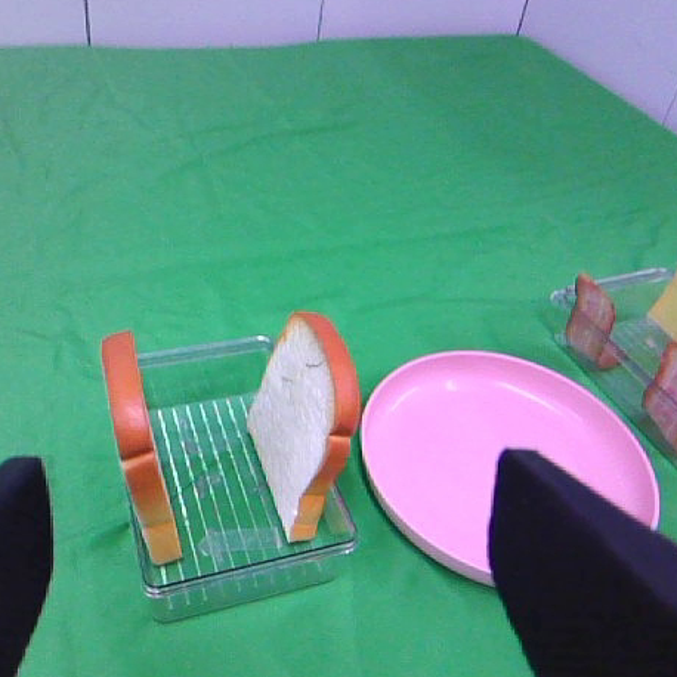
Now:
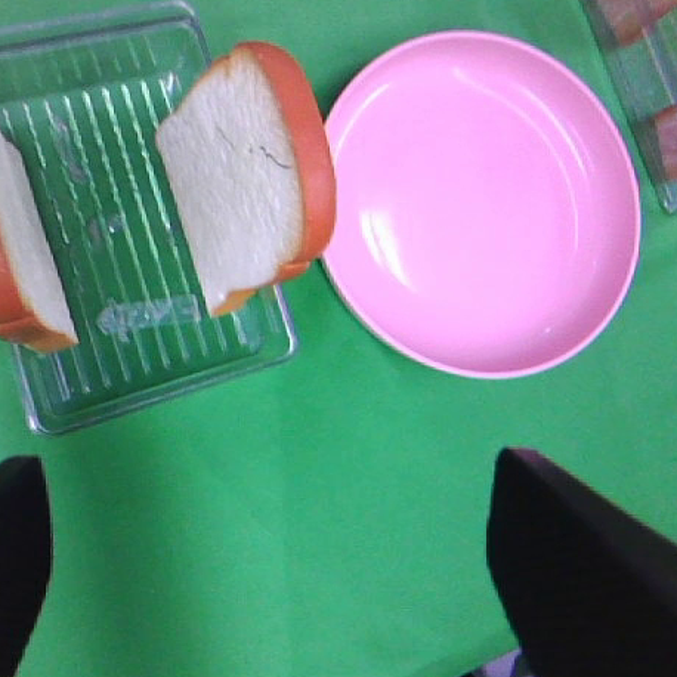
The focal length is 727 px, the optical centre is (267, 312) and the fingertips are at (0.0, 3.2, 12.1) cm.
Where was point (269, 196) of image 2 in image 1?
[314, 393]
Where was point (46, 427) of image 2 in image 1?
[151, 586]
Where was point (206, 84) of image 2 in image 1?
[274, 356]
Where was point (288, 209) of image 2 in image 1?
[326, 391]
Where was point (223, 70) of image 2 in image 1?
[283, 338]
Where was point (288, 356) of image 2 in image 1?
[351, 545]
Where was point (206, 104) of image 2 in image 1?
[275, 368]
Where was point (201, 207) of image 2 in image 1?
[277, 448]
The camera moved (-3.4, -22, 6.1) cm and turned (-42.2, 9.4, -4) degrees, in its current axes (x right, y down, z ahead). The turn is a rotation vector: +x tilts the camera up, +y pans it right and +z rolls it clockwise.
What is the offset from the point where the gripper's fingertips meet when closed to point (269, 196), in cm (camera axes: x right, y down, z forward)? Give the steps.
Match in image 1: (314, 393)
Lens distortion: small
With the camera's turn undone = (314, 393) rotated by (42.2, -9.4, 4) degrees = (201, -216)
Shift in y = -216 − 196 = -412 px
Pixels from centre = -216 − 312 = -528 px
Depth = (focal length × move down − pixels from centre × move ahead) / shift = (727 × (-22) − (-528) × 6.1) / (-412) = (-15994 − (-3220.8)) / (-412) = -12773.2 / (-412) = 31.0 cm
Right of the camera = (x − centre x) × depth / focal length = (269 − 267) × 31.0 / 727 = 0.1 cm
Down from the camera = (y − centre y) × depth / focal length = (196 − 312) × 31.0 / 727 = -4.9 cm
Offset = (right, down, depth) − fingertips = (0.1, -4.9, 31.0) − (0.0, 3.2, 12.1) = (0.1, -8.1, 18.9) cm
Between the fingers? no
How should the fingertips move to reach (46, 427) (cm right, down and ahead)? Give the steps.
Match in image 1: (151, 586)
Lens distortion: small
With the camera's turn undone = (151, 586) rotated by (42.2, -9.4, 4) degrees = (17, 9)
Shift in y = 9 − 427 = -418 px
Pixels from centre = 9 − 312 = -303 px
Depth = (focal length × move down − pixels from centre × move ahead) / shift = (727 × (-22) − (-303) × 6.1) / (-418) = (-15994 − (-1848.3)) / (-418) = -14145.7 / (-418) = 33.8 cm
Right of the camera = (x − centre x) × depth / focal length = (46 − 267) × 33.8 / 727 = -10.3 cm
Down from the camera = (y − centre y) × depth / focal length = (427 − 312) × 33.8 / 727 = 5.3 cm
Offset = (right, down, depth) − fingertips = (-10.3, 5.3, 33.8) − (0.0, 3.2, 12.1) = (-10.3, 2.1, 21.7) cm
Between the fingers? no
